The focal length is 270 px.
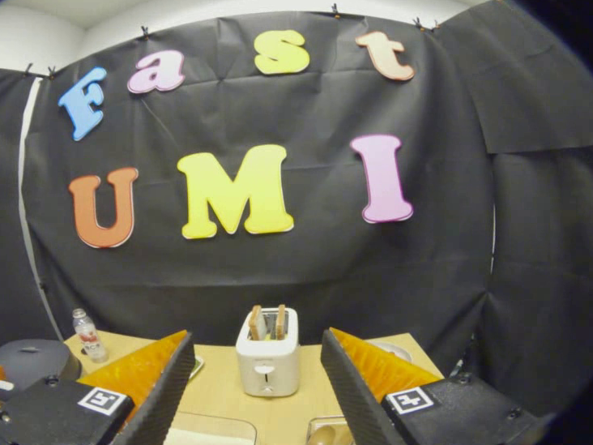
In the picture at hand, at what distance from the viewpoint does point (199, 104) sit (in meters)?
0.79

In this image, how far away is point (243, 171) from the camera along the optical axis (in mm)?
808

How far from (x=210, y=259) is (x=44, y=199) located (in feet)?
2.54

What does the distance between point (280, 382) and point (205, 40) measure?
131.7cm

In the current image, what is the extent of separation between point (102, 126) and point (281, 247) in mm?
861

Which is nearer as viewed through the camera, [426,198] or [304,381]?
[304,381]

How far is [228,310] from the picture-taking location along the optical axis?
0.78 m

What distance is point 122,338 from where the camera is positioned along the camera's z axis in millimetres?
672

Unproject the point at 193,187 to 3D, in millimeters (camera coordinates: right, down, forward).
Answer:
(-331, -132, 795)

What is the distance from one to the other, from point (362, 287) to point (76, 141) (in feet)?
4.05

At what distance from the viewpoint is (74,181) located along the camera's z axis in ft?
2.34

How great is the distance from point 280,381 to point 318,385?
0.12m

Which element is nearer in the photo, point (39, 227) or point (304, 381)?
point (304, 381)

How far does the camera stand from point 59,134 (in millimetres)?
675

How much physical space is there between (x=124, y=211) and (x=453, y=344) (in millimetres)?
1407

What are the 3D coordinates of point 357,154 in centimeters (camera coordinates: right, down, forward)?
(20.5, -25.0, 81.4)

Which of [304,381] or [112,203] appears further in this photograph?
[112,203]

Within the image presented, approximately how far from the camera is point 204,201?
79.7 centimetres

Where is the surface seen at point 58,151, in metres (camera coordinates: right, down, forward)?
(-0.932, -0.350, 0.685)

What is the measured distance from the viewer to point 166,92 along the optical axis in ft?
2.53

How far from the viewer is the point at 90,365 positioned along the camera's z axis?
0.47 metres
